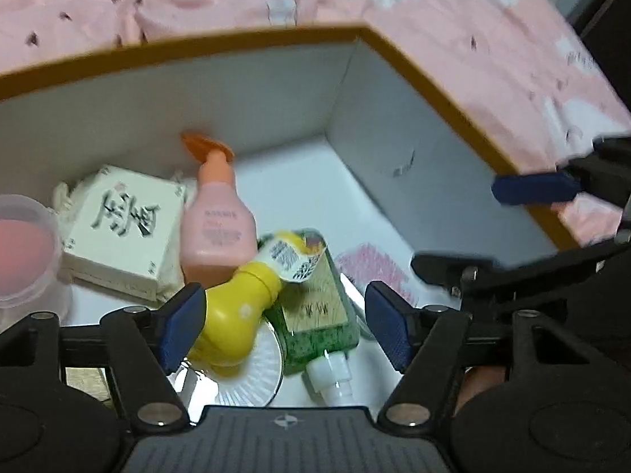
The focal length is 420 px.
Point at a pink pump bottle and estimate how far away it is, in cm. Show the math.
Location: (218, 242)
Edges: (185, 210), (248, 210)
Apparent span = 248 - 185 = 63 px
True span: about 3.7 cm
Depth = focal length * true span / apparent span = 420 * 3.7 / 63 = 24.7 cm
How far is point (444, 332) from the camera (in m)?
0.086
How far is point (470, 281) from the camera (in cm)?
15.0
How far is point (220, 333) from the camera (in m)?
0.165
